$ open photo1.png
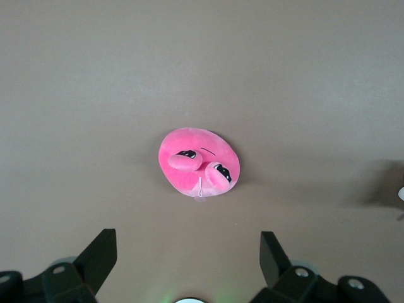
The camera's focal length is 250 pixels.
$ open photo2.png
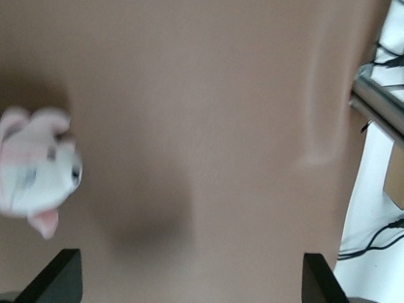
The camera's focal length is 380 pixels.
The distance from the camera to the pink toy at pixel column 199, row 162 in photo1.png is 44.6 cm.
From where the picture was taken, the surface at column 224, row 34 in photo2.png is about 51.9 cm away.
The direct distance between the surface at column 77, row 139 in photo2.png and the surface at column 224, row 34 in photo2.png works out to 27.3 cm.
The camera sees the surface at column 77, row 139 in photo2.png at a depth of 58.4 cm.
